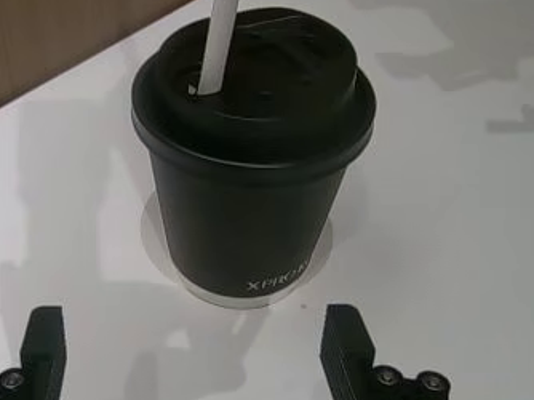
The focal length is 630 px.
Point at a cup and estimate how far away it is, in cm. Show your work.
Location: (255, 186)
Opposite edges: (154, 181), (374, 118)
Size in pixels = √((374 - 154)² + (181 - 118)²) = 229 px
Actual size ≈ 7.9 cm
Depth = focal length · actual size / size in pixels = 630 · 7.9 / 229 = 21.7 cm
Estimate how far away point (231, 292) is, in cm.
26.5
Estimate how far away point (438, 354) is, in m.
0.25
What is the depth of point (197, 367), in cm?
25.2
